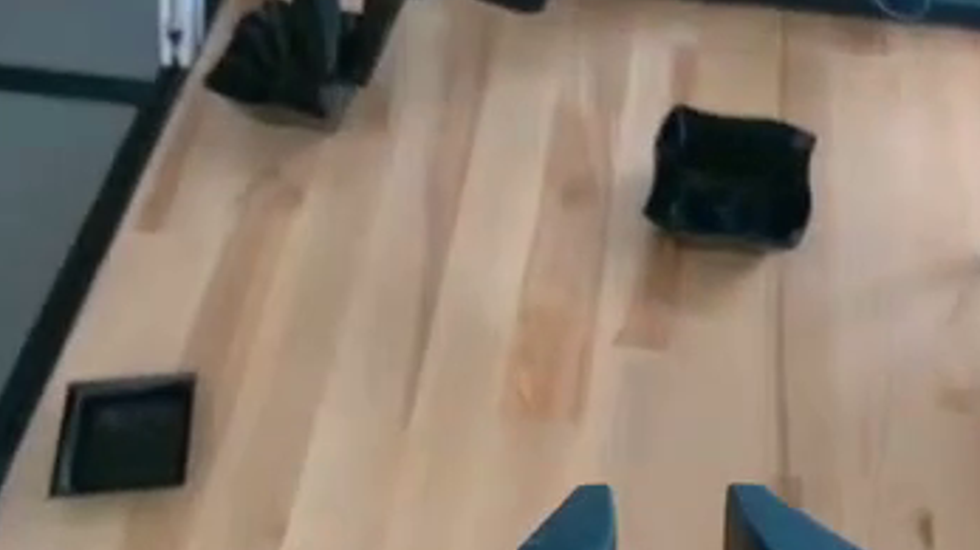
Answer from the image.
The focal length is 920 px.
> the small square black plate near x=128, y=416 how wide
Roughly 60 millimetres.
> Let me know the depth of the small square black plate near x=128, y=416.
453 millimetres from the camera.
